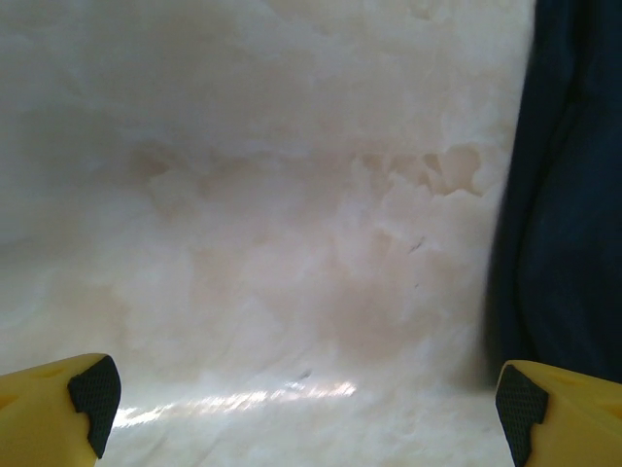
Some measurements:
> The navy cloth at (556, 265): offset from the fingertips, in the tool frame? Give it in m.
right by 0.148, down by 0.042, forward by 0.128
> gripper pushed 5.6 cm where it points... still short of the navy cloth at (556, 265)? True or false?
true
